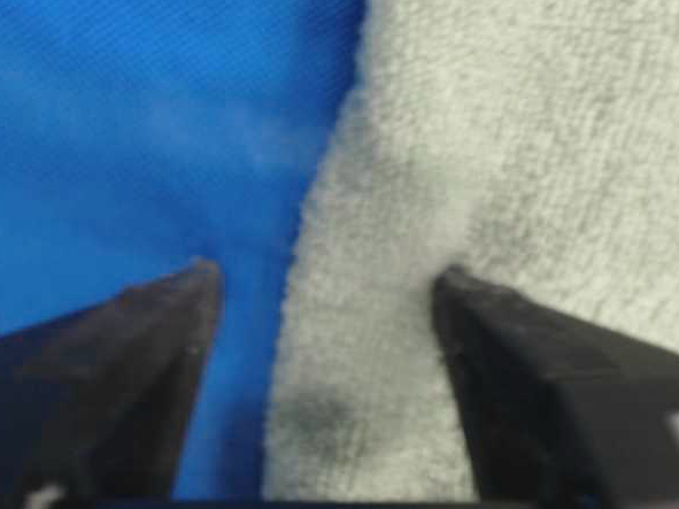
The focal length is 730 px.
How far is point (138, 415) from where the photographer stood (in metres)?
0.131

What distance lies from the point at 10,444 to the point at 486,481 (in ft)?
0.255

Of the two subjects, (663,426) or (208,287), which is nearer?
(663,426)

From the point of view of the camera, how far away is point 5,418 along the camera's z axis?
87 millimetres

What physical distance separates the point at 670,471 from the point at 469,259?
68mm

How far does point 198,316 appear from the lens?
141 millimetres

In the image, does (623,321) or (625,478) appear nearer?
(625,478)

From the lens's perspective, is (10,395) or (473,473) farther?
(473,473)

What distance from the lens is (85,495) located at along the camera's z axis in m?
0.092

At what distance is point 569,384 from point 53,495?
6.4 centimetres

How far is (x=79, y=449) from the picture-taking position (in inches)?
3.56

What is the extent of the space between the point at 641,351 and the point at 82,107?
0.100m

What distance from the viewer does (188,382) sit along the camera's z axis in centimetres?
14.0

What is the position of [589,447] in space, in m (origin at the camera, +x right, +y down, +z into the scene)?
(0.030, 0.023, 0.087)

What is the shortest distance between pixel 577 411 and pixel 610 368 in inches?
0.40

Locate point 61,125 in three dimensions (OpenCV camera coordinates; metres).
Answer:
(-0.050, -0.023, 0.129)

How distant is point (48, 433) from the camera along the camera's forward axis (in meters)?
0.087

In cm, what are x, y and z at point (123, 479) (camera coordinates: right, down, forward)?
(-3.5, 3.6, 11.6)

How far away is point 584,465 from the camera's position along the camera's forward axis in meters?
0.087

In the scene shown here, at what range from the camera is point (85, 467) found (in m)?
0.093
